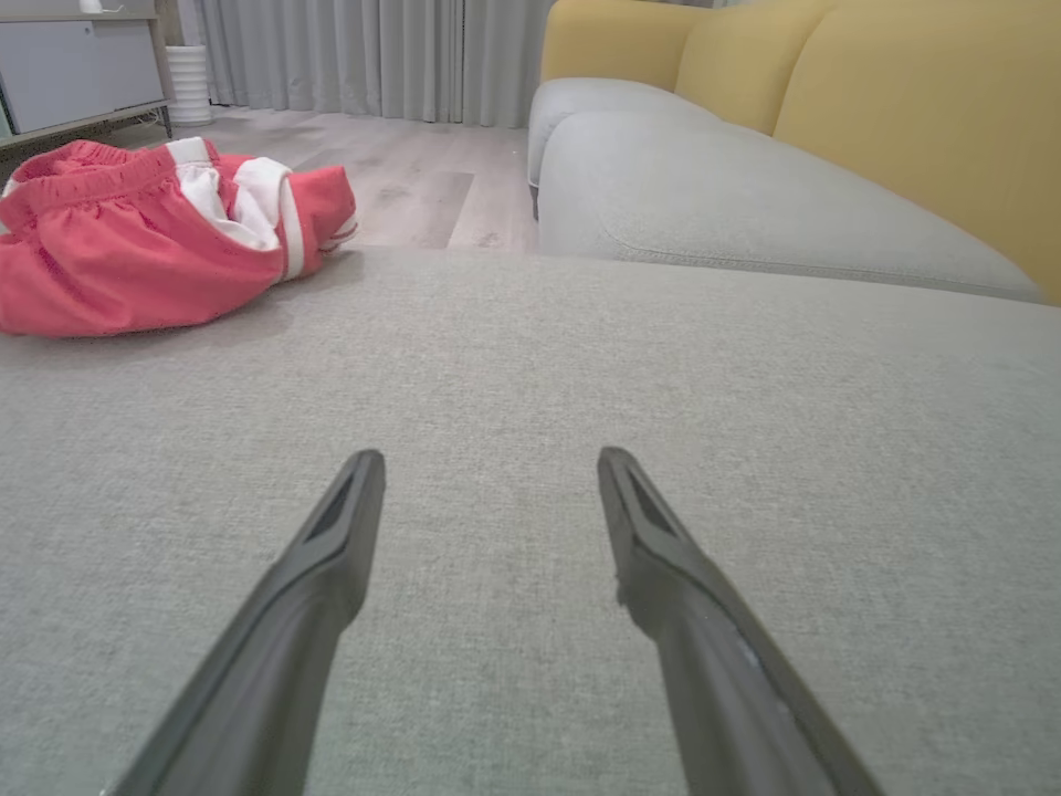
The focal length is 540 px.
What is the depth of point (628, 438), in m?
0.234
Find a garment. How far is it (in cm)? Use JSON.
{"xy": [151, 238], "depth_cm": 27.3}
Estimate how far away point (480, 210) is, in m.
1.836
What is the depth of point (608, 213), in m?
0.690
